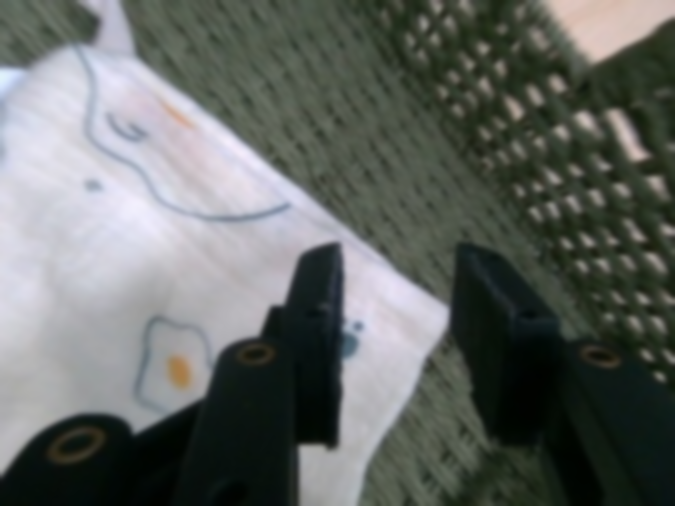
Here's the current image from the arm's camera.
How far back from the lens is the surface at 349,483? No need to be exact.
0.15m
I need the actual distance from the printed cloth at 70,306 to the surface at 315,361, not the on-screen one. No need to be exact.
0.10m
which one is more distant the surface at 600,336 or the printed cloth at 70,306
The surface at 600,336
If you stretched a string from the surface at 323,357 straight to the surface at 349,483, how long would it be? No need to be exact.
0.10m
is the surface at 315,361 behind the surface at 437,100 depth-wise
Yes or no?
No
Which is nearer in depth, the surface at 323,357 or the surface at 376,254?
The surface at 323,357
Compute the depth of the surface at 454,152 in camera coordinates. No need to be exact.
0.19m
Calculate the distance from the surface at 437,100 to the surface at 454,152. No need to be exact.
0.02m
